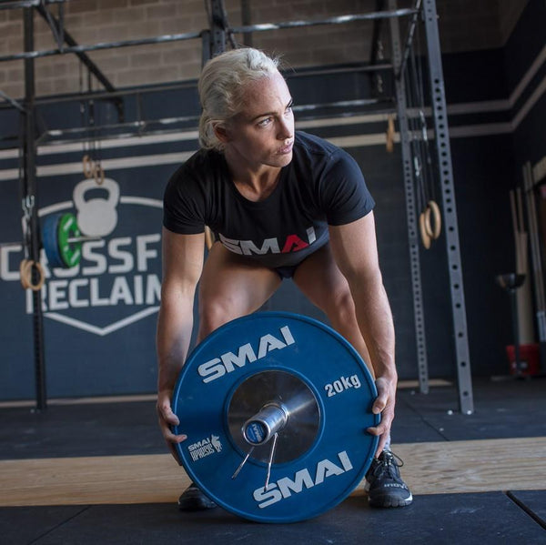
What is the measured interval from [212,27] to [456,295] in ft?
5.96

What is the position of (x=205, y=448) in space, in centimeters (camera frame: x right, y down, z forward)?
(-14, 37, 132)

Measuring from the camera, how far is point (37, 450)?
2672 millimetres

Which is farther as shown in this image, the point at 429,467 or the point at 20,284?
the point at 20,284

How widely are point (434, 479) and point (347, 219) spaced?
75 cm

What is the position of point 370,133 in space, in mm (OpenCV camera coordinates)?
(934, -1329, 5992)

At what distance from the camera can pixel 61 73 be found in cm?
650

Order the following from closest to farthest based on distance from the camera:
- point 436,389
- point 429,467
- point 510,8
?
point 429,467 → point 436,389 → point 510,8

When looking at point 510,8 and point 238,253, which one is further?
point 510,8

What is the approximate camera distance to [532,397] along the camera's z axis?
11.9ft

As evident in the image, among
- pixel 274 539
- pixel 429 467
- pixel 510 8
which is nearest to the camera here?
pixel 274 539

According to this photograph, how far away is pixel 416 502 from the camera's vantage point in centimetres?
144

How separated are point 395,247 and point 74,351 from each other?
10.8 ft

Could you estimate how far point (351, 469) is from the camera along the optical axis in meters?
1.28

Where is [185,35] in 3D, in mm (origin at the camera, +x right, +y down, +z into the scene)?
(-489, -1319, 3498)

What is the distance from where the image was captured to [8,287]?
628 centimetres

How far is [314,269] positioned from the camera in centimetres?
175

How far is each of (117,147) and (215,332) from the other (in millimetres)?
5384

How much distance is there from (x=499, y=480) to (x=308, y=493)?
588 mm

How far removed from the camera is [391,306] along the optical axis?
18.9 feet

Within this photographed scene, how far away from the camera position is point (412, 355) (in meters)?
5.75

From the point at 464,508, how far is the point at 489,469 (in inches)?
16.6

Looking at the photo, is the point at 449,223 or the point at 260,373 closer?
the point at 260,373
